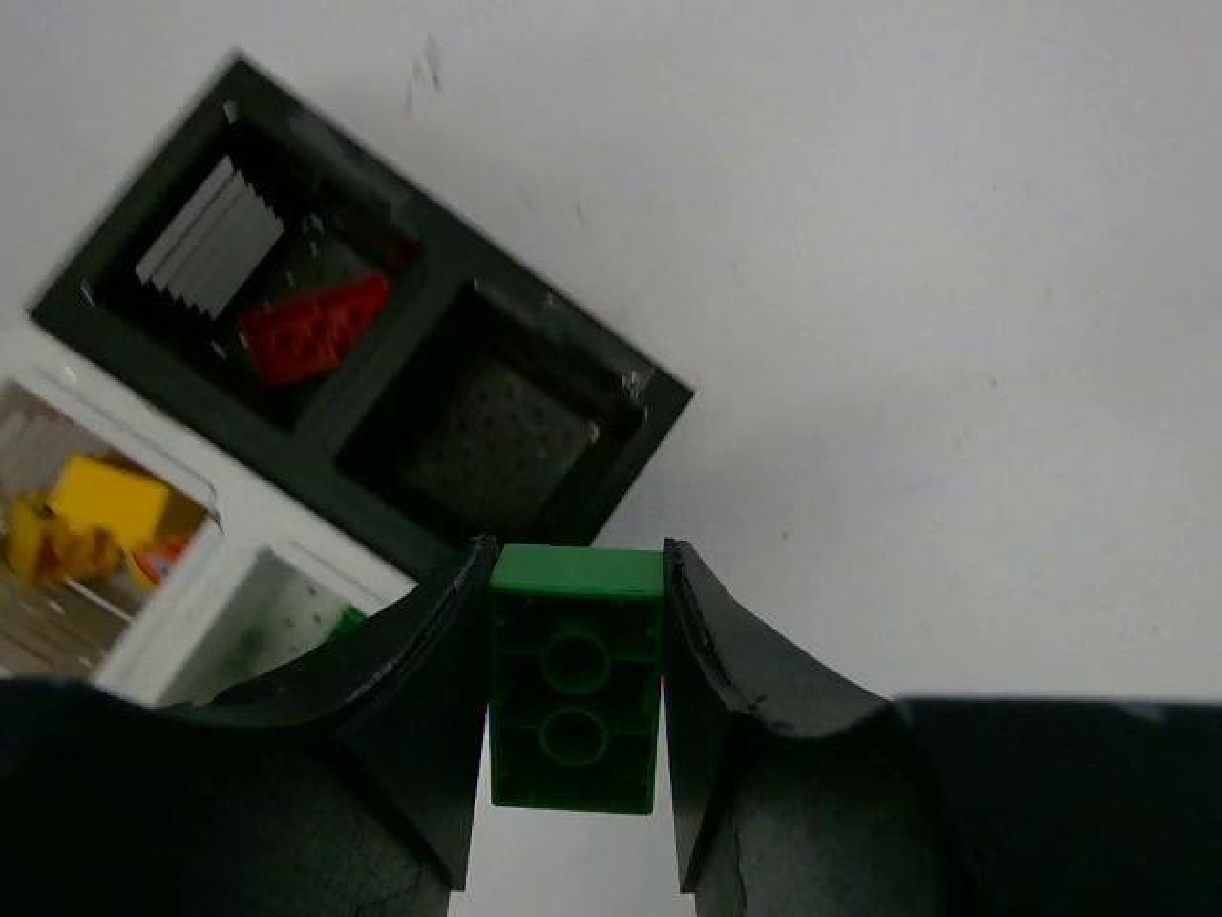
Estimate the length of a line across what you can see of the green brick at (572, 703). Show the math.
Physical span ≈ 5.0 cm
Opposite edges: (567, 809), (580, 549)
Span in pixels = √((580 − 567)² + (809 − 549)²) = 260 px
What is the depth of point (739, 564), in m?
0.40
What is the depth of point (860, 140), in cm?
40.9
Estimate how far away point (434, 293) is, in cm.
24.7
